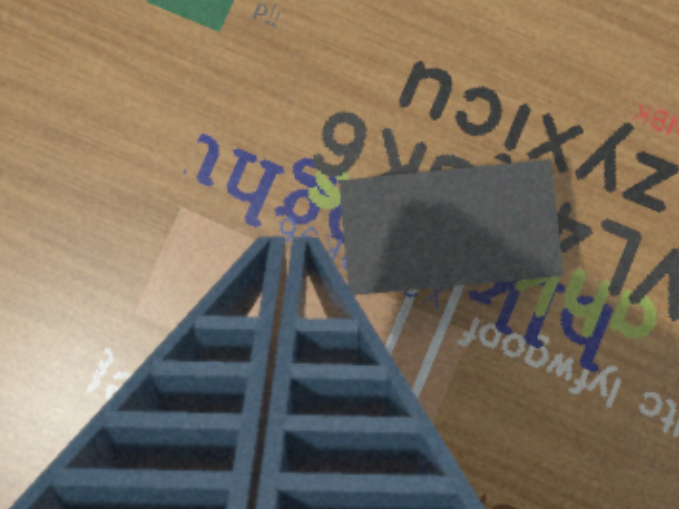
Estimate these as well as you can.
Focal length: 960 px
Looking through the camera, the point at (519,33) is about 6.6 inches away.
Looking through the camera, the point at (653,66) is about 6.5 inches away.
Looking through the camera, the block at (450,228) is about 6.2 inches away.
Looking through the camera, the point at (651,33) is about 6.5 inches away.
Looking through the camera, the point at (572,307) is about 6.5 inches away.
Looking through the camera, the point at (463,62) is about 6.6 inches away.
